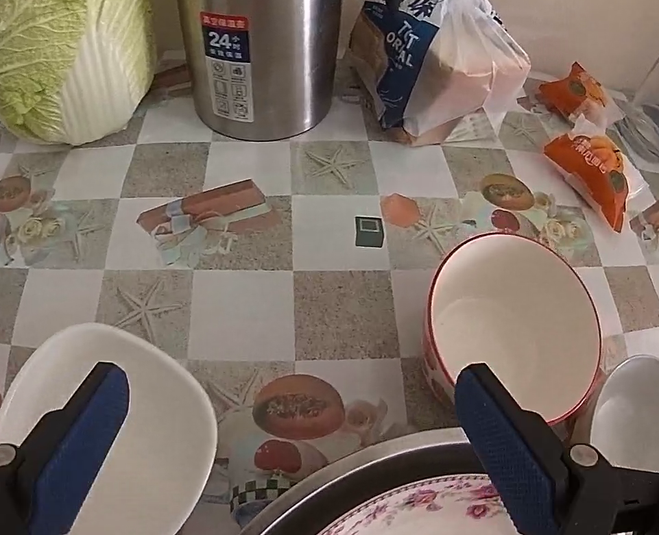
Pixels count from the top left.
Q1. How far back from the lens is the spot at (481, 351)? Report lengths in millimeters. Don't use digits.
A1. Two hundred sixty-four millimetres.

Q2. How far back from the lens is the spot at (282, 41)? Report lengths in millimeters. Don't use digits.
A2. Two hundred sixty-one millimetres.

Q3. How far back from the lens is the spot at (155, 139)? Report lengths in millimeters. Don't use digits.
A3. Three hundred twenty-five millimetres.

Q4. How far back from the lens is the spot at (343, 170)? Report lengths in millimeters. Don't use digits.
A4. Three hundred twenty-six millimetres.

Q5. How far back from the lens is the spot at (198, 348)? Report lengths in millimeters. Don't use digits.
A5. Two hundred forty-eight millimetres.

Q6. How far back from the lens is the spot at (92, 19)? Report lengths in millimeters. Don't use digits.
A6. Two hundred seven millimetres.

Q7. What's the depth of the spot at (105, 275) in this frame? Report lengths in millimeters. Don't use digits.
A7. Two hundred sixty-two millimetres.

